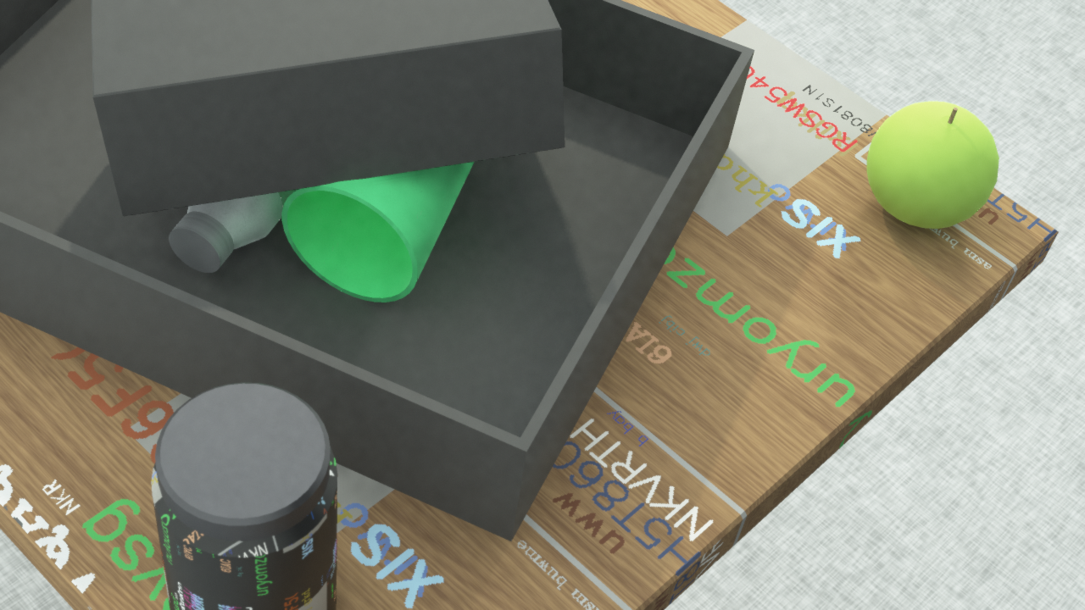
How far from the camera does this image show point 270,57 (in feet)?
2.43

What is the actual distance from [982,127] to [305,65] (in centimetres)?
37.6

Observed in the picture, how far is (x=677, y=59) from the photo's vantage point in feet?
2.94

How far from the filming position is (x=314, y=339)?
81.0 centimetres

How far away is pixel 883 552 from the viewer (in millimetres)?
1706

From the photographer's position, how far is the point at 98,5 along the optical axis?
783mm

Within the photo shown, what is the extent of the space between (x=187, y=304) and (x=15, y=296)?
11.6cm

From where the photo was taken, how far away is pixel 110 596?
0.71 meters

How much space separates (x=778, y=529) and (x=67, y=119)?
102.9 centimetres

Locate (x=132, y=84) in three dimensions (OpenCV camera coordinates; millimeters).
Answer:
(-186, -100, 726)

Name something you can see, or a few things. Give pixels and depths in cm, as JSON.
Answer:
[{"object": "box", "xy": [315, 91], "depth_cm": 74.4}, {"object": "jar", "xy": [247, 502], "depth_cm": 59.9}]

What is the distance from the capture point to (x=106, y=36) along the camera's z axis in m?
0.76

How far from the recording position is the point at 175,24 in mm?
766

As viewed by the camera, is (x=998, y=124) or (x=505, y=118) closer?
(x=505, y=118)

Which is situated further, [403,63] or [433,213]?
[433,213]

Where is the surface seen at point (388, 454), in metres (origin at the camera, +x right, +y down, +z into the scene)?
(-0.071, 0.069, 0.743)

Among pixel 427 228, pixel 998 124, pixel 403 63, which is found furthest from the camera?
pixel 998 124

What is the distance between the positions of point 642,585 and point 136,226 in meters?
0.33
